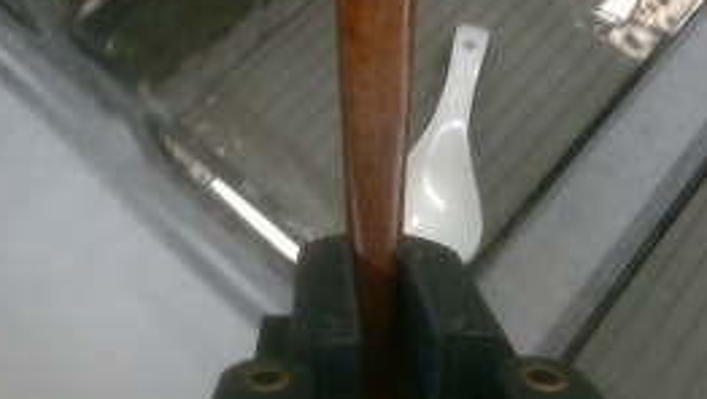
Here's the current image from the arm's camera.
[request] Tell me how much more distant the spot at (678, 98) is than the spot at (495, 392). [cm] Answer in a sentence.
[reply] The spot at (678, 98) is 20.6 cm farther back.
[request] What distance separates the spot at (438, 66) from the camera? [cm] Answer in a sentence.
[reply] The depth is 27.9 cm.
[request] Work out how far the spot at (106, 365) is from the spot at (665, 354). [cm] Tell me briefly.
[reply] approx 21.2 cm
